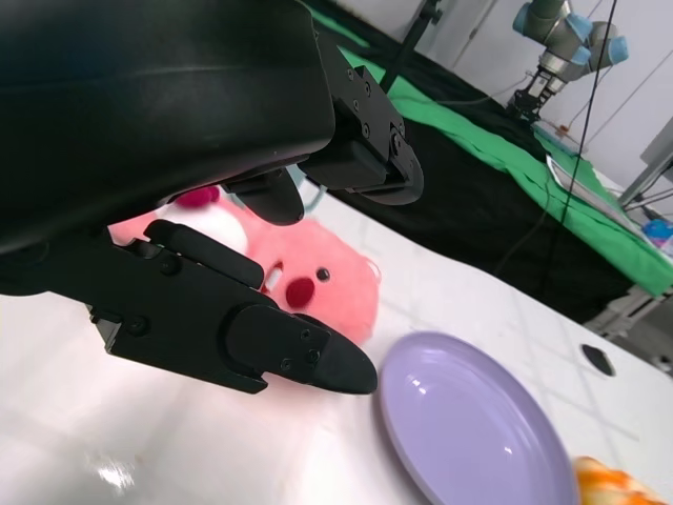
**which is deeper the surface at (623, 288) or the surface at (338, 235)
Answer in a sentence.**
Of the surface at (623, 288) and the surface at (338, 235), the one farther from the camera is the surface at (623, 288).

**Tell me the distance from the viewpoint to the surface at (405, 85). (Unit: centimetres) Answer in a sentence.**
The camera is separated from the surface at (405, 85) by 89.6 centimeters.

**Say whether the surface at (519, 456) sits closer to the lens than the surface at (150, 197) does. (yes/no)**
no

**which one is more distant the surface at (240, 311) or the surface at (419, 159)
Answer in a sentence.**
Depth comparison of the surface at (240, 311) and the surface at (419, 159): the farther is the surface at (419, 159).

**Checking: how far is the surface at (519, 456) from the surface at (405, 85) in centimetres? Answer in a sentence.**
Going straight from the surface at (519, 456) to the surface at (405, 85) covers 74.9 centimeters.

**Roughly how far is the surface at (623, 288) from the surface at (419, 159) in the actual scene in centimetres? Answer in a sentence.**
The straight-line distance between the surface at (623, 288) and the surface at (419, 159) is 56.7 centimeters.

